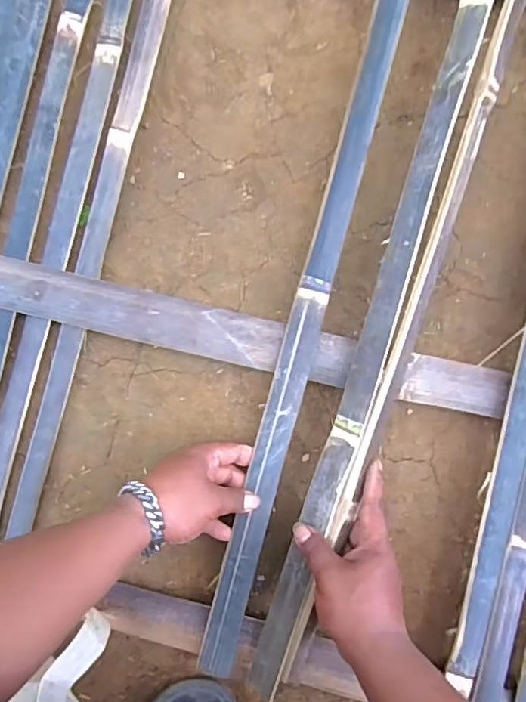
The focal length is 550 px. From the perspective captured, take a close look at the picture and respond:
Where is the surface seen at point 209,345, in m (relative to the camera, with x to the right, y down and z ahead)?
(-0.054, -0.001, 0.532)

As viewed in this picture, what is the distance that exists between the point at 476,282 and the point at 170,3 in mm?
412

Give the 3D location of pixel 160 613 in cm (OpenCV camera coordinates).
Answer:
(-9.9, 25.4, 49.5)

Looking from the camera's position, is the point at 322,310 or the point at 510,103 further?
the point at 510,103

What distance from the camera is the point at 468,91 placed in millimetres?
554

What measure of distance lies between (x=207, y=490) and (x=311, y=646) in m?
0.19

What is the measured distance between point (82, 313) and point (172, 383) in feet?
0.36

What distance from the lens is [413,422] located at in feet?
1.84

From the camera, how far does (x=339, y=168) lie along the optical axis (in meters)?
0.55

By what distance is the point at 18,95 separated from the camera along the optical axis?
573 mm

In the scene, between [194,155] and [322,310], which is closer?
[322,310]

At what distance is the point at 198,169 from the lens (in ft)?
1.93

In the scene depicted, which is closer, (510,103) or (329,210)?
(329,210)

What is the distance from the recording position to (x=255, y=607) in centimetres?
52.8

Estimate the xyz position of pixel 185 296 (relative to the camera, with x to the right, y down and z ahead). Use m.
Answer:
(-0.081, -0.051, 0.564)

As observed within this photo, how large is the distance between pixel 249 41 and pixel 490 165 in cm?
27.5

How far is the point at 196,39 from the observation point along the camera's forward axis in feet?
1.99

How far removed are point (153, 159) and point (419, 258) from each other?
0.935ft

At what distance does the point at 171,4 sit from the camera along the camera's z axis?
60.3 centimetres

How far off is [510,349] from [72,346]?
431 millimetres

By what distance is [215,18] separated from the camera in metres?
0.61
